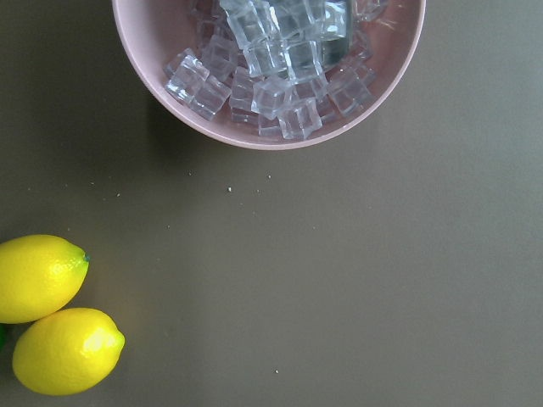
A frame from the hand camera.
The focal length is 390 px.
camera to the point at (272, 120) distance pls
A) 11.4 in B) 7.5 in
A

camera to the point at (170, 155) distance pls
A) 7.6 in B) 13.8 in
B

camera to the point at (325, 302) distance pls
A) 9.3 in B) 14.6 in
B

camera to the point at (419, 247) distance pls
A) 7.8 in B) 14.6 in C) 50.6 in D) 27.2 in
B

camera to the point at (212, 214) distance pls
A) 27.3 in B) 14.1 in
B

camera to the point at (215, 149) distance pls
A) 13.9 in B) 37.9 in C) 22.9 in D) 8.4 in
A

